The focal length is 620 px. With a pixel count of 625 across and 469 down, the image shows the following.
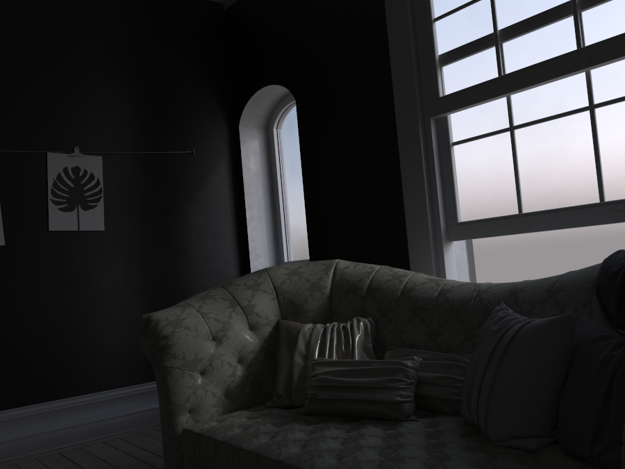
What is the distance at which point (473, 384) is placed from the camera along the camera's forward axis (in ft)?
7.43

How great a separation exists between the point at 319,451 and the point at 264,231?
11.1ft

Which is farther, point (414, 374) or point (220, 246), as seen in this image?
point (220, 246)

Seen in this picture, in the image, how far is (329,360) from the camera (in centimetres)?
277

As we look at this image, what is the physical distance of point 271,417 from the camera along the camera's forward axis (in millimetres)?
2740

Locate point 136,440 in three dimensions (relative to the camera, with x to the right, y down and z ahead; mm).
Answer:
(-1234, 1445, 4286)

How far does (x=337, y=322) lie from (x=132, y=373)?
215 cm

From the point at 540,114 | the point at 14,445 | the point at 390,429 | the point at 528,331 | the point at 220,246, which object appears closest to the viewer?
the point at 528,331

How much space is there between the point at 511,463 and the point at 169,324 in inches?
68.0

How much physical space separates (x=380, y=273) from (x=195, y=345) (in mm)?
1023

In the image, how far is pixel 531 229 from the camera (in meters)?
3.15

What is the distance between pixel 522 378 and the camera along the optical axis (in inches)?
80.7

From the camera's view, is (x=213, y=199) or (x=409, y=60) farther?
(x=213, y=199)

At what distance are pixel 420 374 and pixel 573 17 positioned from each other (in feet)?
5.91

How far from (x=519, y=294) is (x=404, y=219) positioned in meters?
1.39

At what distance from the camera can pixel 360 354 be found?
9.64 feet

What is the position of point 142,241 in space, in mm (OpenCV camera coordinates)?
(-1341, 55, 4817)

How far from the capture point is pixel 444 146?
3.56 meters

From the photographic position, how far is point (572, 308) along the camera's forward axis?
7.60 feet

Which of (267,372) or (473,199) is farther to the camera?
(473,199)

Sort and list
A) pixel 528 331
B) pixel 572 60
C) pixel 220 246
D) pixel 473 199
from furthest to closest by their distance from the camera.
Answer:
1. pixel 220 246
2. pixel 473 199
3. pixel 572 60
4. pixel 528 331

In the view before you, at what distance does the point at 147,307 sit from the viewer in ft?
15.7

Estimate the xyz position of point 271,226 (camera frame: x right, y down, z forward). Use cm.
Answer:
(-36, -7, 550)
